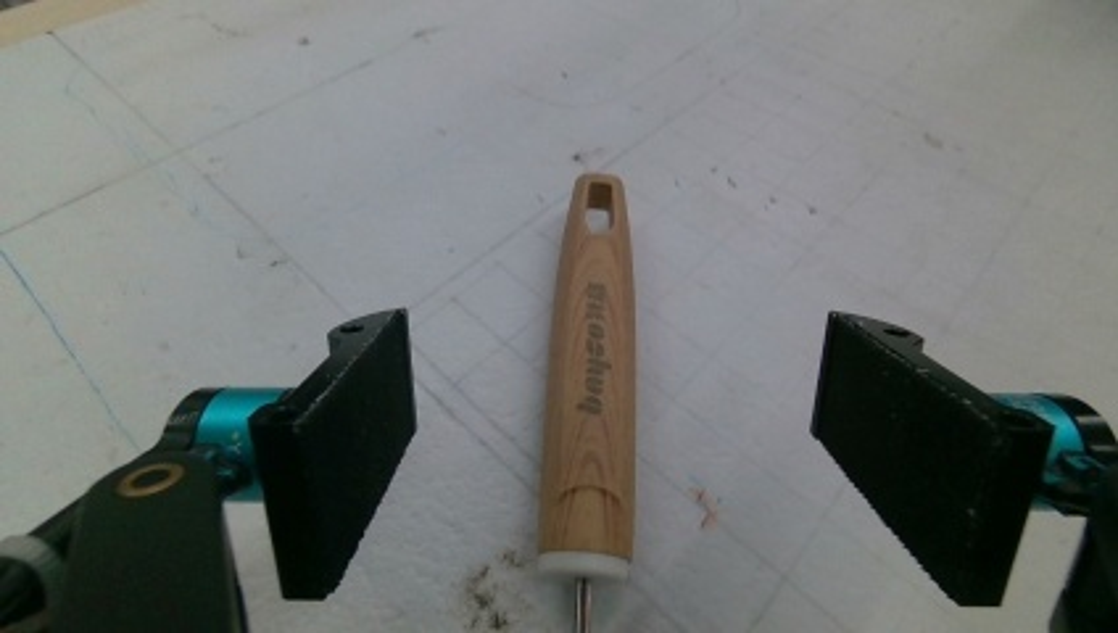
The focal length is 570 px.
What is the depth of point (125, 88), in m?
0.251
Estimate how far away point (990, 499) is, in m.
0.067
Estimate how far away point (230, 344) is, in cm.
17.4
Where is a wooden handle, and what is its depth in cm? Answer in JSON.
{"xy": [589, 486], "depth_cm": 13.0}
